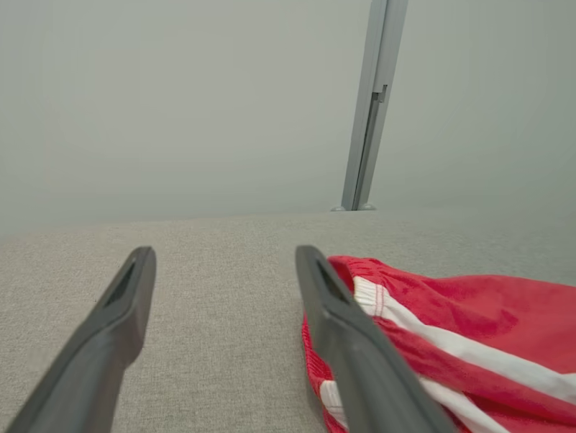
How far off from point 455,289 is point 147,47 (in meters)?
0.622

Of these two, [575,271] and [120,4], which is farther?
[120,4]

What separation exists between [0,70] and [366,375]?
0.794m

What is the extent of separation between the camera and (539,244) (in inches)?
17.69

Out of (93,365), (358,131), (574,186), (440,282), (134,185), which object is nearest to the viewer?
(93,365)

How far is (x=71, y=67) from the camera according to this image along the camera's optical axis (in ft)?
1.968

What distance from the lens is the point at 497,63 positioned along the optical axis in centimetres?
78.2

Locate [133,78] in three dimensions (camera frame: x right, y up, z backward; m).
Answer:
(-0.289, 0.261, -0.634)

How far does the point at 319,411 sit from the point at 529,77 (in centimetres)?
86.1

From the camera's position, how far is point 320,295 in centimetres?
8.5

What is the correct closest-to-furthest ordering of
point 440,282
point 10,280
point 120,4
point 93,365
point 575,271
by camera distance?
point 93,365
point 440,282
point 10,280
point 575,271
point 120,4

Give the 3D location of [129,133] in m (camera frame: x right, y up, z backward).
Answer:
(-0.317, 0.167, -0.673)

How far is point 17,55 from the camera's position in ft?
1.867

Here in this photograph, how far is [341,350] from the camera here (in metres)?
0.075

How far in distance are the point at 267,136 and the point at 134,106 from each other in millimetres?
271

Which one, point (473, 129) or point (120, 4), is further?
point (473, 129)

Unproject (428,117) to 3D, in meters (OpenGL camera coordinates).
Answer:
(0.295, 0.209, -0.808)

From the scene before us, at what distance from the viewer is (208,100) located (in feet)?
2.239

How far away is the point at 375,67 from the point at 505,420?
666 mm

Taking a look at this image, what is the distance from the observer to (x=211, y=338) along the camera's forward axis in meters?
0.271

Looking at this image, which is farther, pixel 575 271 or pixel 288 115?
pixel 288 115

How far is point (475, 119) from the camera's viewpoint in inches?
32.66

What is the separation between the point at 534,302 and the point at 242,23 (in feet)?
1.976
